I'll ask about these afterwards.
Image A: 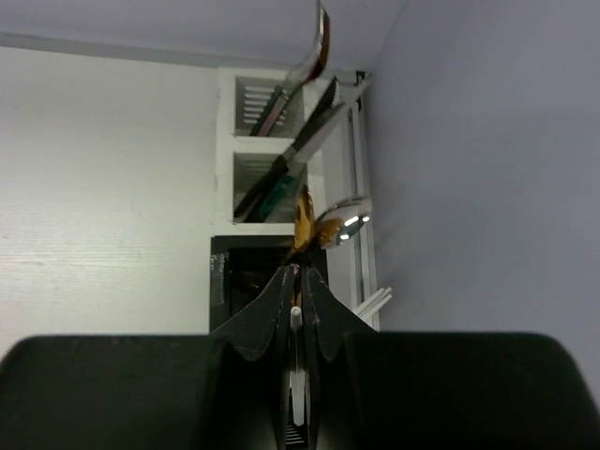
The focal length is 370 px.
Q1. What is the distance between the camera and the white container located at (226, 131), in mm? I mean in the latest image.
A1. 369

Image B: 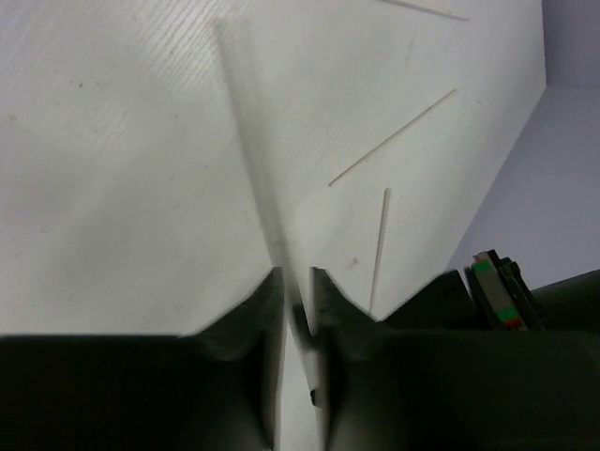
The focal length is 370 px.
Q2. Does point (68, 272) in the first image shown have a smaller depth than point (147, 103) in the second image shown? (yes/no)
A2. No.

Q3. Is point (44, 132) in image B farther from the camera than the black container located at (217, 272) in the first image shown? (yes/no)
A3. No.

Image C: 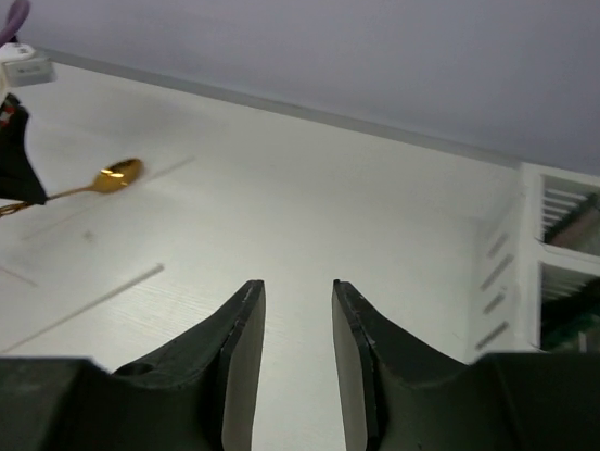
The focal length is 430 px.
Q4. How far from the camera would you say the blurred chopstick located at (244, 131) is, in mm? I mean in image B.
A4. 267

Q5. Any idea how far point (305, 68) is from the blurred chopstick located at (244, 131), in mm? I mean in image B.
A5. 71

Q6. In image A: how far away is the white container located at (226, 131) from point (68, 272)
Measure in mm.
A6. 250

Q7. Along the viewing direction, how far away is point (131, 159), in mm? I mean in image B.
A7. 219

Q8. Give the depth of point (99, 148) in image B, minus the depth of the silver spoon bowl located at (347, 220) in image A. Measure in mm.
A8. -115

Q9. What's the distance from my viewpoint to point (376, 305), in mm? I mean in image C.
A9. 465

